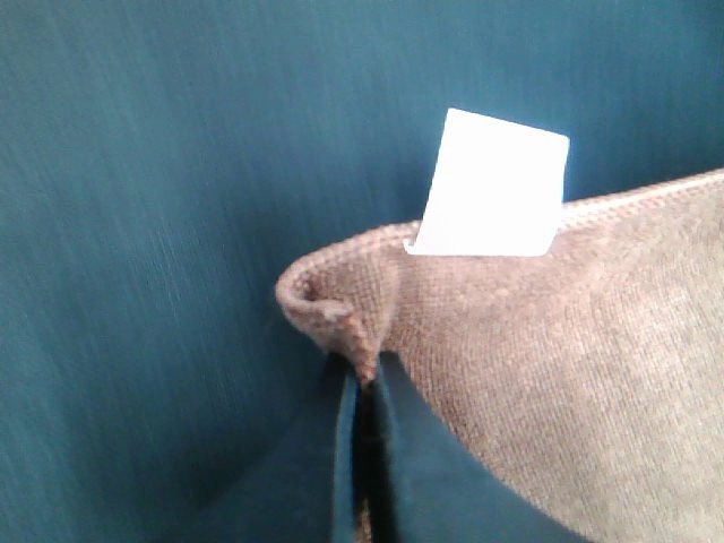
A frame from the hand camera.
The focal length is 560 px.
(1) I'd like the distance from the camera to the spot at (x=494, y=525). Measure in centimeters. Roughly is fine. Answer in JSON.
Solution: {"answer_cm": 6}
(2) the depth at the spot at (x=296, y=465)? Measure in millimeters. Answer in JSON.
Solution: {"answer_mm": 76}
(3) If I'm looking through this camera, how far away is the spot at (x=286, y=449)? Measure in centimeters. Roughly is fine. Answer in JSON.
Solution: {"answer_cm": 8}
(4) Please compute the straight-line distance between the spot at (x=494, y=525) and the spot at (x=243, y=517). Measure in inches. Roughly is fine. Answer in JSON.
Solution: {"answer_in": 1}
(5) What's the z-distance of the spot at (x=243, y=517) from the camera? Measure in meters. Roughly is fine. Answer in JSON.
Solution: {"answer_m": 0.06}
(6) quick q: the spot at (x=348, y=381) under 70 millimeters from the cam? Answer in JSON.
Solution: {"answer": false}
